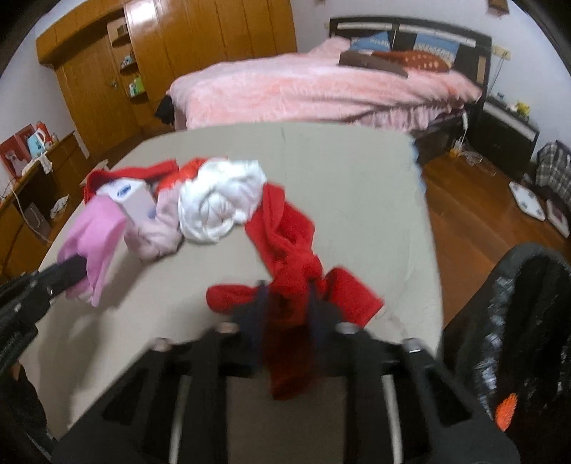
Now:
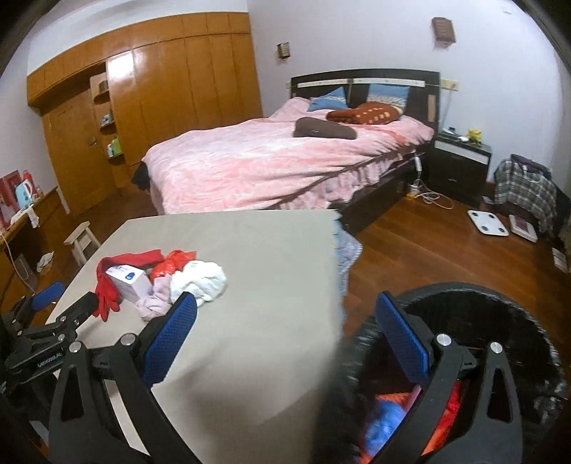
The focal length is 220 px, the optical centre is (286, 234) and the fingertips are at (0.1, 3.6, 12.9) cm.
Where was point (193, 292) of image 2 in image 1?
[218, 209]
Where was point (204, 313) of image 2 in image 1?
[233, 245]
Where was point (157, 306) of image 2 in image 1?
[158, 235]
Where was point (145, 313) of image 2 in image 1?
[139, 247]
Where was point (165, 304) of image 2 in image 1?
[171, 232]
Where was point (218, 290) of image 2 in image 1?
[255, 202]
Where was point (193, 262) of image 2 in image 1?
[215, 162]
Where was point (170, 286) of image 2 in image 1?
[179, 200]
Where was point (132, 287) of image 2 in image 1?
[124, 207]
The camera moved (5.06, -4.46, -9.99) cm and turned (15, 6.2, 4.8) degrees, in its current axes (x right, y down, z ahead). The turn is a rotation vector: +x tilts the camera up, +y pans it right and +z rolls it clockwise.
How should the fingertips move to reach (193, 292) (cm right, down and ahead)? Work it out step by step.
Match in image 1: (218, 209)
Lens distortion: too large to triangulate
Estimated depth ~ 24.9 cm
Right of the camera ~ -11.6 cm
Down from the camera ~ 7.3 cm
Offset = (right, down, depth) - fingertips = (-11.6, 7.3, 24.9) - (0.1, 3.6, 12.9) = (-11.7, 3.7, 12.0) cm
Is that point where the fingertips would close? no
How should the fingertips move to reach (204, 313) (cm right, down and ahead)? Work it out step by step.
Match in image 1: (233, 245)
Lens distortion: small
With the camera's turn undone = (233, 245) rotated by (-15, -6.2, -4.8) degrees = (207, 312)
Parallax in x = 207 - 204 = 3 px, too small to triangulate
Estimated depth ~ 25.8 cm
Right of the camera ~ -10.7 cm
Down from the camera ~ 10.3 cm
Offset = (right, down, depth) - fingertips = (-10.7, 10.3, 25.8) - (0.1, 3.6, 12.9) = (-10.8, 6.7, 12.9) cm
Is that point where the fingertips would close? no
